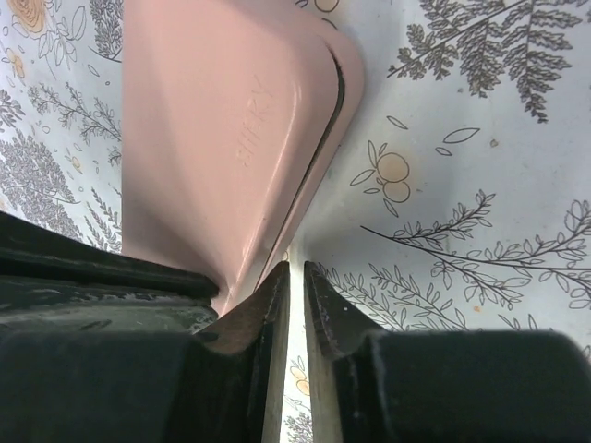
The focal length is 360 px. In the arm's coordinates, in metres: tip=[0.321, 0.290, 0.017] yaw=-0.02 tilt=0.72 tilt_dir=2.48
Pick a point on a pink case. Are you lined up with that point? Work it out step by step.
Pink case: pixel (243, 89)
Where the gripper would land if lowered vertically: (302, 266)
Offset right in the image ≈ 0.006 m (as if seen from straight overhead; perspective puts the point's pixel left of the landing spot)
Offset up in the image ≈ 0.073 m
Image right, in the arm's axes = (cos(yaw), sin(yaw)) = (cos(-0.02), sin(-0.02)) = (1.000, -0.020)
Image up, in the arm's axes = (-sin(yaw), cos(yaw)) = (0.020, 1.000)
Move = offset right · image right + offset up · image up = 0.006 · (1.000, -0.020) + 0.073 · (0.020, 1.000) = (0.007, 0.073) m
Target = tip + move = (0.321, 0.290) + (0.007, 0.073) = (0.328, 0.363) m
Length of the move = √(0.007² + 0.073²) = 0.073 m
Lined up (within 0.02 m)? 0.073 ≥ 0.02, so no
